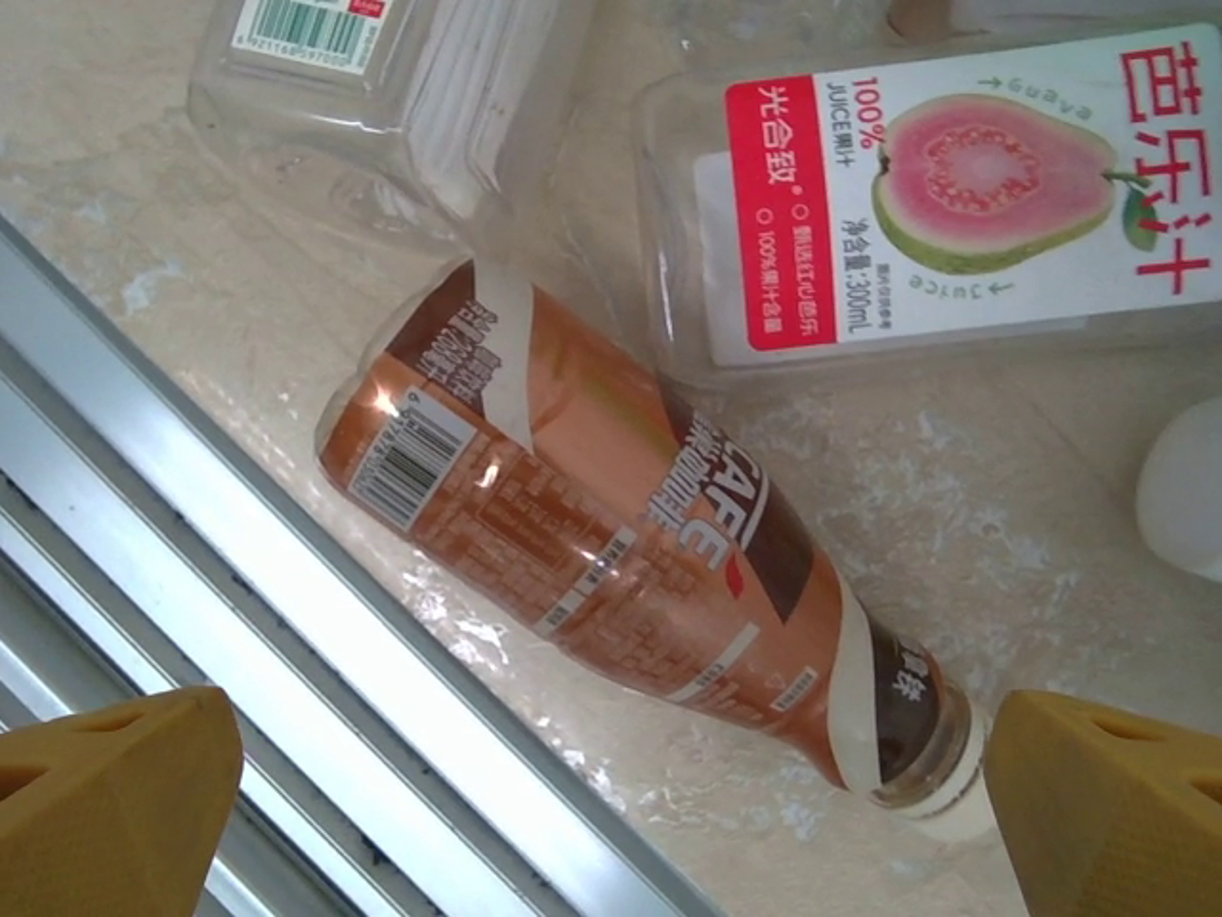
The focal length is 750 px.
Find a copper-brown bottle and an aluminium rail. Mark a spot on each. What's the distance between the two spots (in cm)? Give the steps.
Copper-brown bottle: at (611, 574), depth ≈ 13.6 cm
Aluminium rail: at (289, 574), depth ≈ 19.9 cm
Offset in the image plane ≈ 8.6 cm
Depth offset = 19.9 - 13.6 = 6.3 cm
Straight-line distance = √(offset in the image plane² + depth offset²) = √(8.6² + 6.3²) = 10.7 cm
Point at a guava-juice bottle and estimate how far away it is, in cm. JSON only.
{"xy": [936, 193], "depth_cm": 14.1}
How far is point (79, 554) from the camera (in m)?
0.20
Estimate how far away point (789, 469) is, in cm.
19.1
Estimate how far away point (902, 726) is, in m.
0.16
